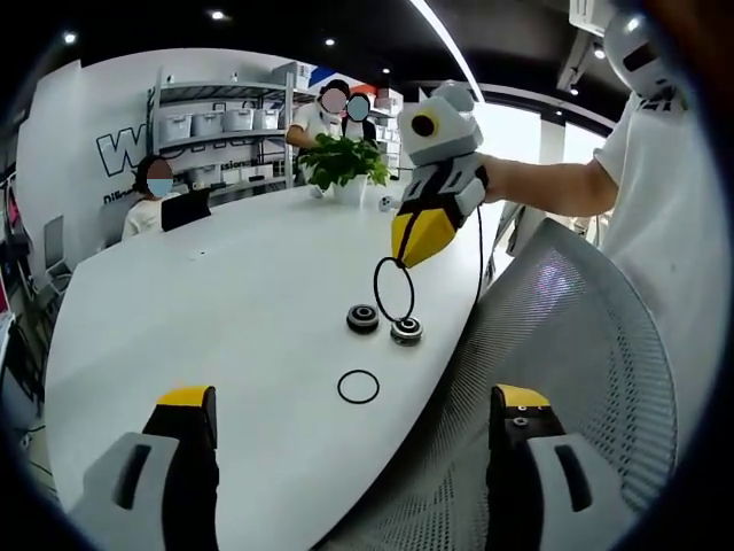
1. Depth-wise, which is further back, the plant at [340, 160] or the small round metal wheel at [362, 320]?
the plant
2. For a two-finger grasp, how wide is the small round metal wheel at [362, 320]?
approximately 0.041 meters
